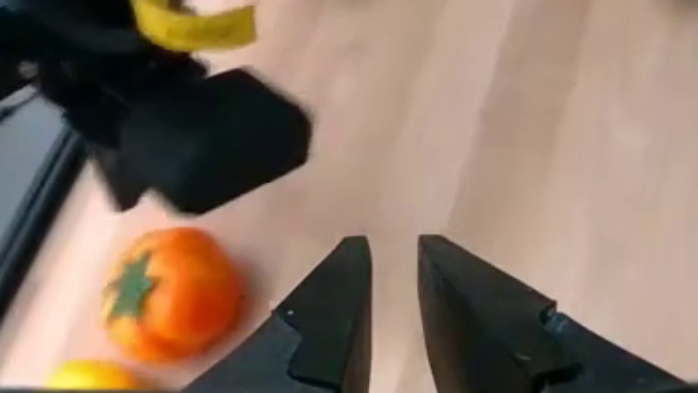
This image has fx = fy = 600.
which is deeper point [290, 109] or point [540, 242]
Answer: Point [540, 242] sits farther back.
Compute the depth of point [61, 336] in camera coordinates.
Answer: Maybe 16.5 in.
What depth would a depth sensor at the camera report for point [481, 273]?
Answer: 3.4 in from the camera.
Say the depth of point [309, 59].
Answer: Its depth is about 17.2 in.
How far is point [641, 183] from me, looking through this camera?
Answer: About 12.7 in.
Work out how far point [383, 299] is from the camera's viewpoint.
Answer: Close to 13.7 in.
